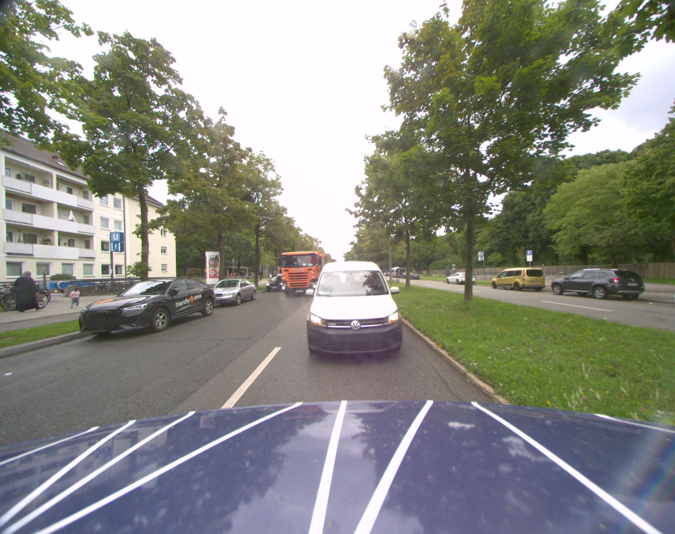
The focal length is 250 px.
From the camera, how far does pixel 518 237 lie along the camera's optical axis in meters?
51.1

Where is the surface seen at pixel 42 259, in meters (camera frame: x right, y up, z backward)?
(-28.86, 0.69, -25.79)

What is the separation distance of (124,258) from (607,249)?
56.5 meters

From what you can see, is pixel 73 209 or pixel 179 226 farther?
pixel 73 209

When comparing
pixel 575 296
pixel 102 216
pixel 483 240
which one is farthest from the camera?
pixel 483 240

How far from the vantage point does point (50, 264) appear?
26.6 m

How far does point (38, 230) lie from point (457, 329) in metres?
39.2

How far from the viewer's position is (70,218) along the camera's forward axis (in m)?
28.5

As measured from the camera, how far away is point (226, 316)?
10.6m

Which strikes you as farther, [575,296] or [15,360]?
[575,296]

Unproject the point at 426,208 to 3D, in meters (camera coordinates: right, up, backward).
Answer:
(3.44, 2.24, -9.75)

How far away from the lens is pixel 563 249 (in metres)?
34.7

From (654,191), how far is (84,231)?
49.4m

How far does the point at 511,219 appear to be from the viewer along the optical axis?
52.0m

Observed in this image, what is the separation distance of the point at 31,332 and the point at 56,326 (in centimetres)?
73

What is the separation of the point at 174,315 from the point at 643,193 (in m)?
23.9

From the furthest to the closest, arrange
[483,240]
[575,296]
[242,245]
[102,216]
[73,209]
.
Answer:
[483,240]
[242,245]
[102,216]
[73,209]
[575,296]

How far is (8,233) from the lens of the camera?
23290 millimetres

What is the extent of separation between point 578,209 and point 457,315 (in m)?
30.9

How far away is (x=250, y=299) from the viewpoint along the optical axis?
606 inches

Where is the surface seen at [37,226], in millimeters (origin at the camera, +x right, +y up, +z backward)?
(-28773, 3837, -25380)

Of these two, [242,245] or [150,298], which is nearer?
[150,298]

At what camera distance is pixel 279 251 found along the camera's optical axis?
30880mm
